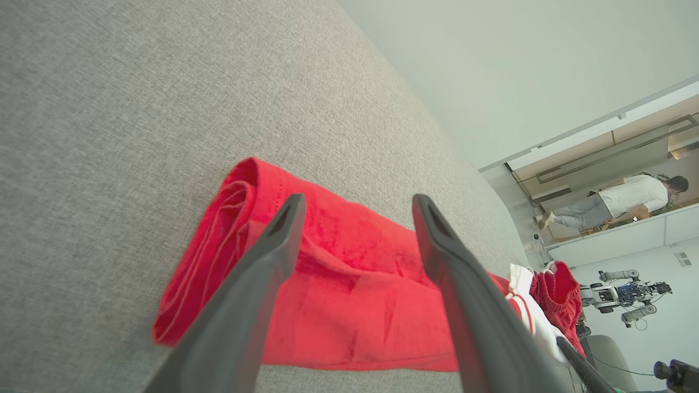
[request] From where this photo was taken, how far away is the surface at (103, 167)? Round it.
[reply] around 11 centimetres
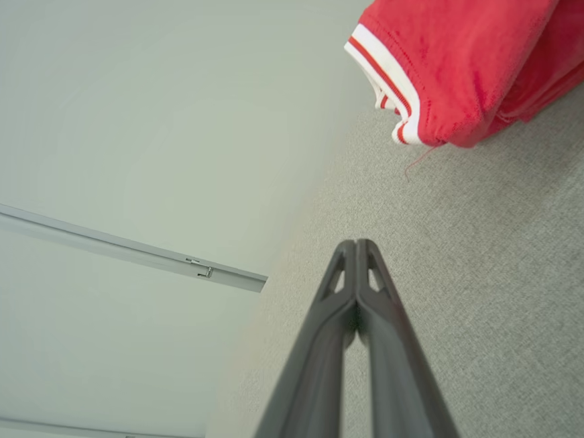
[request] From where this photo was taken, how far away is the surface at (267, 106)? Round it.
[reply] around 71 centimetres
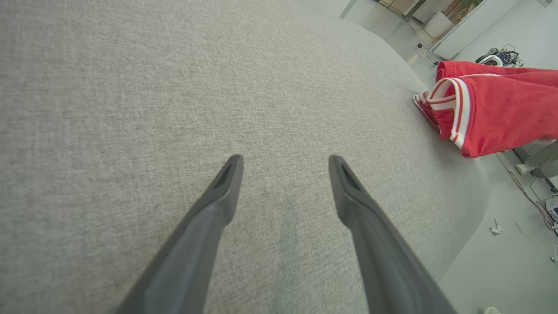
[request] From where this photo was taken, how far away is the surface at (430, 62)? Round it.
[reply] around 260 centimetres
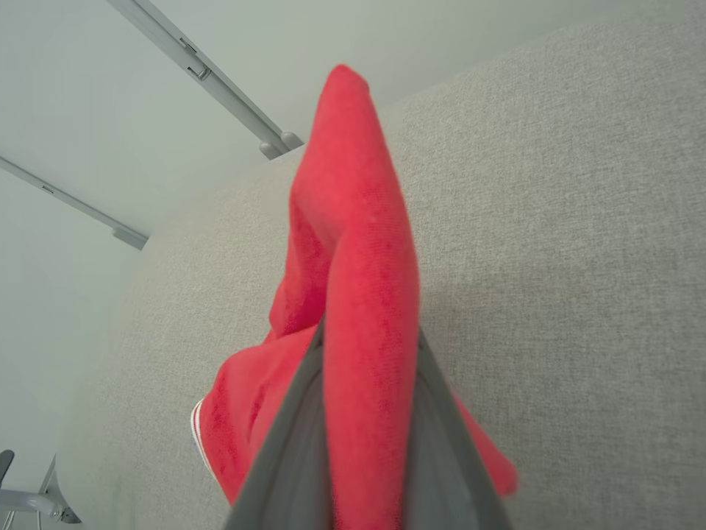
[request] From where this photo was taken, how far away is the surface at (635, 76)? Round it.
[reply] around 20 centimetres
